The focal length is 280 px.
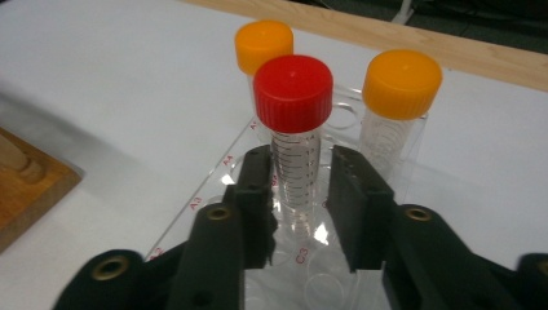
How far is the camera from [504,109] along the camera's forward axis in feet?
0.753

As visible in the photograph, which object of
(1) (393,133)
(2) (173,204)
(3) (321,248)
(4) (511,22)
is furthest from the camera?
(4) (511,22)

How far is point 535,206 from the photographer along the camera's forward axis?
0.584ft

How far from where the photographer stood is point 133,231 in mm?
185

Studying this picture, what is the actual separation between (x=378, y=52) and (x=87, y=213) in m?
0.295

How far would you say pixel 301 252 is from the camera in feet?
0.543

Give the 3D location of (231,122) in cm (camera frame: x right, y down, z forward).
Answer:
(-3.5, -2.8, 24.0)

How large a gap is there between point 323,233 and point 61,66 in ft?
1.097

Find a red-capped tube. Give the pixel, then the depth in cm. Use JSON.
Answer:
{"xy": [294, 97], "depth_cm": 6.2}

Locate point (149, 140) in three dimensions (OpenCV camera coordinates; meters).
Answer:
(-0.104, -0.012, 0.234)

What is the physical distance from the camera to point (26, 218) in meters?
0.187

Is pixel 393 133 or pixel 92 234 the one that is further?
pixel 92 234

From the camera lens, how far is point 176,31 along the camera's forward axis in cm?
33.9

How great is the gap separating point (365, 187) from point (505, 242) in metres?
0.156

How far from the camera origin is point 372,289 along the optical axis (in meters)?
0.155

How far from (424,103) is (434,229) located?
3.6 centimetres

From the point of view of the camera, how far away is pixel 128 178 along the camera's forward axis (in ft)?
0.695

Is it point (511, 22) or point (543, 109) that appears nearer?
point (543, 109)
